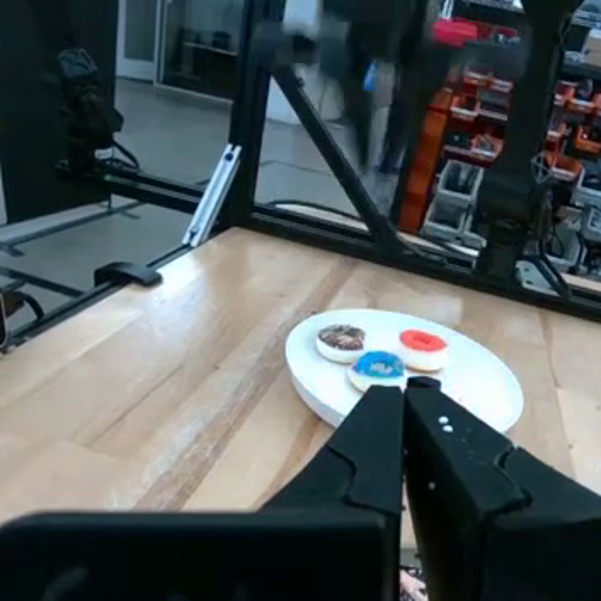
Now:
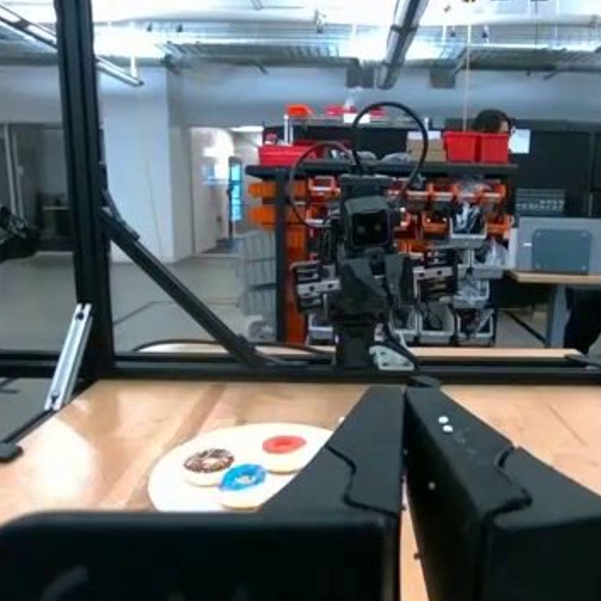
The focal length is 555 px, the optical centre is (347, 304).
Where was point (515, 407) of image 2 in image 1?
out of view
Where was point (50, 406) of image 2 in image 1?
[188, 241]
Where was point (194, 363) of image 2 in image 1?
[330, 232]
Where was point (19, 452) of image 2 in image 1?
[159, 279]
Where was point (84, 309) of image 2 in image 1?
[234, 150]
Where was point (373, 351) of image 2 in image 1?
[519, 265]
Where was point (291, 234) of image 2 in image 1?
[430, 120]
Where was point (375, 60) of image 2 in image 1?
out of view
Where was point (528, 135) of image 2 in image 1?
out of view
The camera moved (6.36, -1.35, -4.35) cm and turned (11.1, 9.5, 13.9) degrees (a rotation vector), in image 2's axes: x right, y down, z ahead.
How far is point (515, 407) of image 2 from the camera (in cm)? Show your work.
Match in image 1: out of view, so can't triangulate
Depth ≈ 68.8 cm
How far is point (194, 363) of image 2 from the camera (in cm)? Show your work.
Match in image 1: (330, 232)
Lens distortion: small
Without the rotation = (330, 232) rotated by (-11.1, -9.5, -13.9) degrees = (233, 356)
Disparity in x = 233 − 194 = 39 px
Pixels from centre = 233 − 347 = -114 px
Depth = (focal length × move right − pixels from centre × move ahead) ÷ disparity = (555 × 6.36 − (-114) × (-4.35)) ÷ 39 = (3529.8 − 495.9) ÷ 39 = 3033.9 ÷ 39 = 77.8 cm
